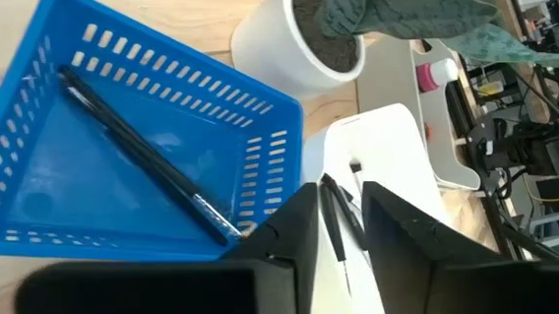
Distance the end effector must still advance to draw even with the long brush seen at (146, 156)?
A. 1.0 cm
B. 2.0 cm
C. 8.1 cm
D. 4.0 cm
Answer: C
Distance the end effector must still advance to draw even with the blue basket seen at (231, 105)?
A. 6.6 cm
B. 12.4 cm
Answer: B
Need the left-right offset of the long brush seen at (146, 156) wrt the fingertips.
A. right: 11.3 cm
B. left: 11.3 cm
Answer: B
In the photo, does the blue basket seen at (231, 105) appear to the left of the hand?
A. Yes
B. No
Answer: A
